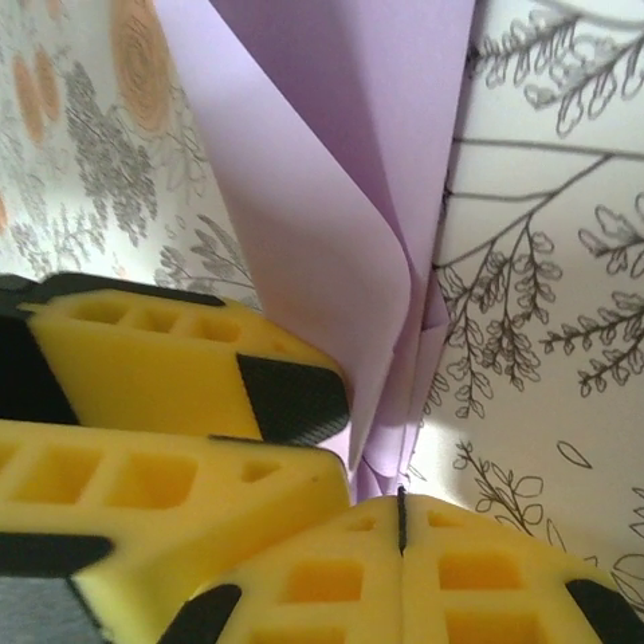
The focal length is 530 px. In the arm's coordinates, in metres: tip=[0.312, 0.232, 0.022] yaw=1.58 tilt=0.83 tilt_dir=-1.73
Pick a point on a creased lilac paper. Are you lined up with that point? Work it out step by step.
Creased lilac paper: at (366, 73)
Going straight down, the gripper lands at: (444, 493)
Error right in the image: about -0.012 m
Error up in the image: about 0.075 m
Image right, in the arm's axes = (cos(yaw), sin(yaw)) = (cos(1.58), sin(1.58)) = (-0.009, 1.000)
Image up, in the arm's axes = (-sin(yaw), cos(yaw)) = (-1.000, -0.009)
Move = error right * image right + error up * image up = -0.012 * (-0.009, 1.000) + 0.075 * (-1.000, -0.009) = (-0.075, -0.013) m
Target = tip + move = (0.312, 0.232) + (-0.075, -0.013) = (0.237, 0.219) m
Length of the move = sqrt((-0.075)^2 + (-0.013)^2) = 0.076 m
Lined up (within 0.02 m)? 0.076 >= 0.02, so no
